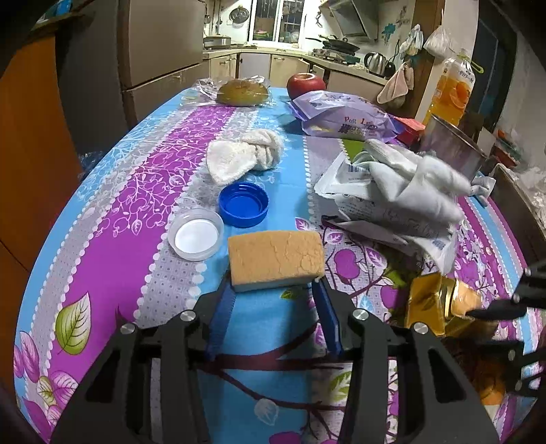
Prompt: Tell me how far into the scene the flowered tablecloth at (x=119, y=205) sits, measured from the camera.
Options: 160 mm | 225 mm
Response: 160 mm

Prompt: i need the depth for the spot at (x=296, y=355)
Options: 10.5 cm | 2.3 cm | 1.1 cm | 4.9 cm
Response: 10.5 cm

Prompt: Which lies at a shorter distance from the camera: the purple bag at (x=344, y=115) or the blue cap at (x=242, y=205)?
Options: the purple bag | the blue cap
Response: the blue cap

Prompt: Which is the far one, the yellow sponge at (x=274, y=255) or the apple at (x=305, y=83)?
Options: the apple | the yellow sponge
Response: the apple

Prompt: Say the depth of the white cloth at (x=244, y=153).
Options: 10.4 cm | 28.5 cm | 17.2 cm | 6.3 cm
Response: 17.2 cm

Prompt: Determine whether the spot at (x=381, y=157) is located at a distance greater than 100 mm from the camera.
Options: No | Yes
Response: Yes

